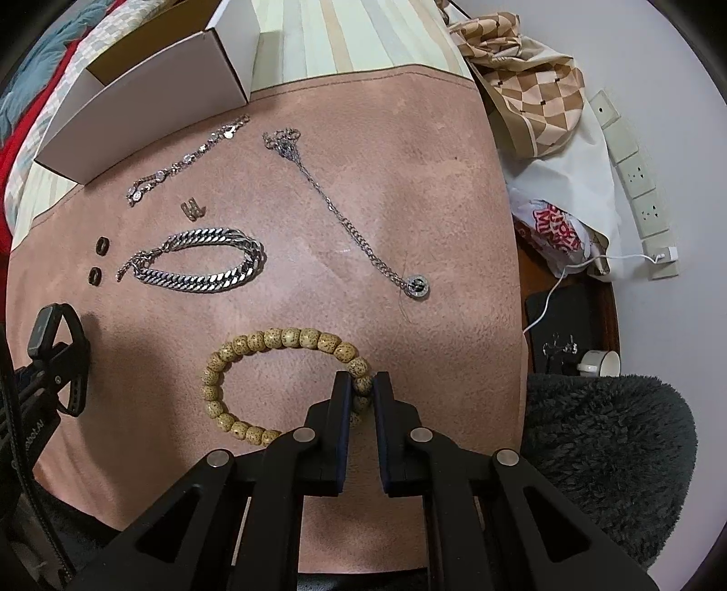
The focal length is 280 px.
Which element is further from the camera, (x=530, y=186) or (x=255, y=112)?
(x=530, y=186)

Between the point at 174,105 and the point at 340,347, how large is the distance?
0.19 m

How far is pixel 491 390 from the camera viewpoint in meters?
0.13

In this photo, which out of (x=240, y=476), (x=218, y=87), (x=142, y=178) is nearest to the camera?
(x=240, y=476)

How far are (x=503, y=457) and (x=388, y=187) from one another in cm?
12.9

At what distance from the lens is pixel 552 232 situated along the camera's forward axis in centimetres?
42.2

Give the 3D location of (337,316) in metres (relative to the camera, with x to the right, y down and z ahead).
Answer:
(-0.011, 0.003, 0.131)

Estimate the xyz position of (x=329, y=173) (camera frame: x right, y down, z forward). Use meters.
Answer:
(-0.017, -0.072, 0.135)

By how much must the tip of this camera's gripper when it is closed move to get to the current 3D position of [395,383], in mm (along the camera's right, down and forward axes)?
(15, -1, 0)

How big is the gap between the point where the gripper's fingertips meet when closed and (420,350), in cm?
3.2

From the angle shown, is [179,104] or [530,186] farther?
[530,186]

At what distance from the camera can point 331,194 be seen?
135 mm

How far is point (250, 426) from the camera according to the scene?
0.416 ft

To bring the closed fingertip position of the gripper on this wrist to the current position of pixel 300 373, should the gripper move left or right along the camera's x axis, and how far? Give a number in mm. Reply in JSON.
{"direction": "left", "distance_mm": 30}

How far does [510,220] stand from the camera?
138mm

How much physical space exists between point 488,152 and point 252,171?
141 mm

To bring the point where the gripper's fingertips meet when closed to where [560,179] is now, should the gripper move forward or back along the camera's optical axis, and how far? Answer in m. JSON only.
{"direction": "forward", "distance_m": 0.279}

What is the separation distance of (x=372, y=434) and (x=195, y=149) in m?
0.20

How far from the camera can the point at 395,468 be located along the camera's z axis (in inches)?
2.63

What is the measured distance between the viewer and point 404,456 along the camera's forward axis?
0.07m

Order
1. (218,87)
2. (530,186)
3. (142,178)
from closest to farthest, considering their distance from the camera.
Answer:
(218,87) < (142,178) < (530,186)

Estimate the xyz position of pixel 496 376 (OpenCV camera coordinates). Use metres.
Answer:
(0.070, 0.035, 0.130)

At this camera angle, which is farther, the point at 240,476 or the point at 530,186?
the point at 530,186

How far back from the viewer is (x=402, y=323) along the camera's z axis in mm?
131

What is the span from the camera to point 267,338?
127 mm

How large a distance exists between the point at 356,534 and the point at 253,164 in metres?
0.22

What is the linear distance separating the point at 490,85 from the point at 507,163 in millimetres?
183
